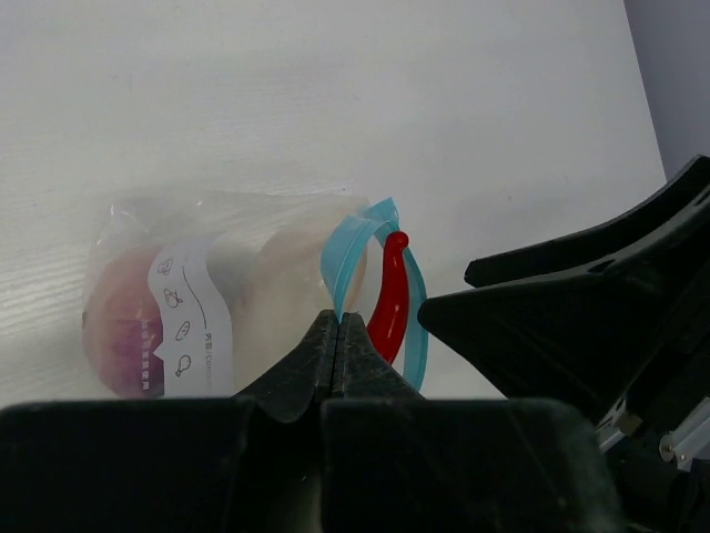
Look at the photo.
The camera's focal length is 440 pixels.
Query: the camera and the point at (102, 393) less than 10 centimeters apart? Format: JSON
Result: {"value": false}
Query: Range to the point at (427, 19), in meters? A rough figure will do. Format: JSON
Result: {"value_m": 0.39}
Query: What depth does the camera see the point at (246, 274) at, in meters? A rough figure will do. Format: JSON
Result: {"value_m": 0.29}
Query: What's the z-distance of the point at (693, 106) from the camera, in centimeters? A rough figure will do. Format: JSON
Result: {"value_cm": 54}
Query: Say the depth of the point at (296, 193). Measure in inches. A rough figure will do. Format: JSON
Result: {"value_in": 13}
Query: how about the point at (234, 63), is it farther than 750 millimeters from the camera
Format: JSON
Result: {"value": false}
